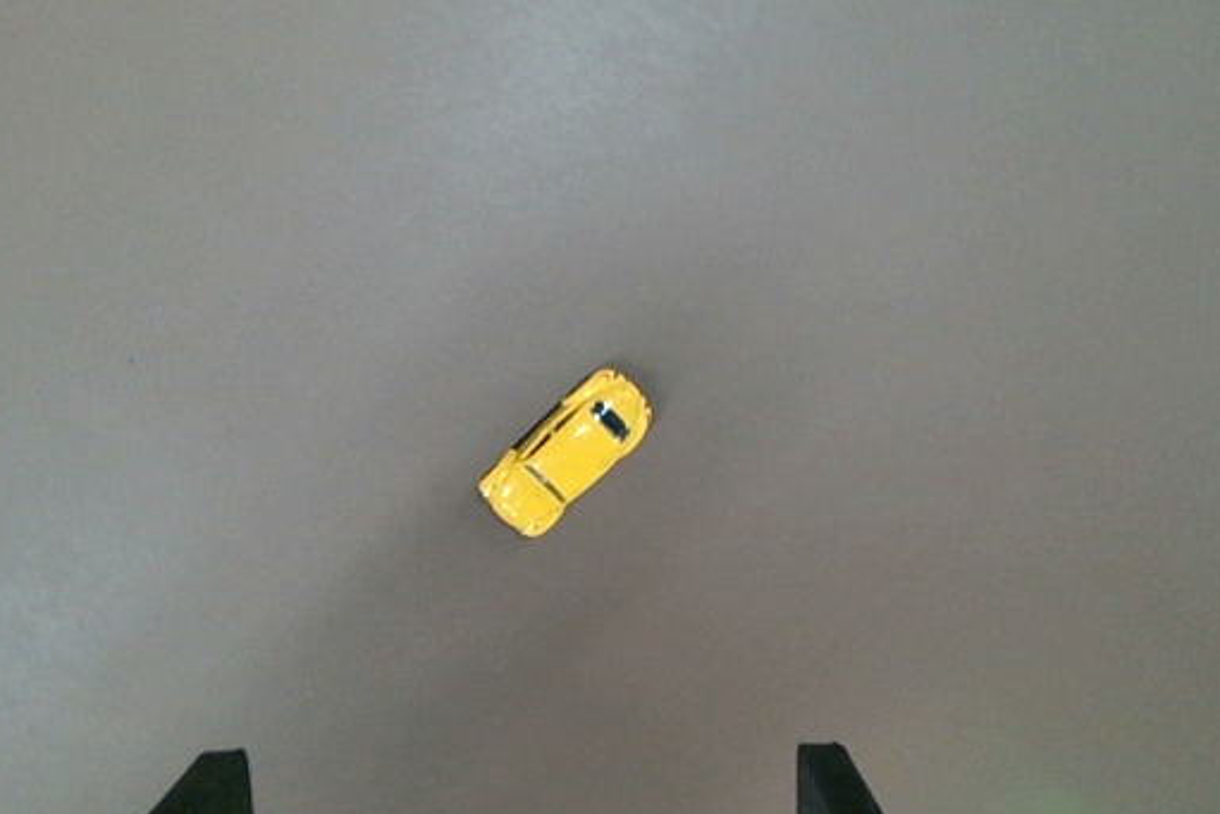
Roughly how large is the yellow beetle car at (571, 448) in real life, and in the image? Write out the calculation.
Actual size ≈ 10.5 cm
Opposite edges: (500, 517), (634, 388)
Size in pixels = sqrt((634 - 500)^2 + (517 - 388)^2) = 186 px
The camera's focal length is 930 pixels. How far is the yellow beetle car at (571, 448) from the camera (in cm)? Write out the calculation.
Distance from the camera = focal length * actual size / size in pixels = 930 * 10.5 / 186 = 52.5 cm
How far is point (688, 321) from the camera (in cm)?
52.4
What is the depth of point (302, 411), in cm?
52.7
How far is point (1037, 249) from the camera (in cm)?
52.1
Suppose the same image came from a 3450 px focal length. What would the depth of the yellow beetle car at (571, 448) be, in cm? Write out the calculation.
Distance from the camera = focal length * actual size / size in pixels = 3450 * 10.5 / 186 = 194.8 cm
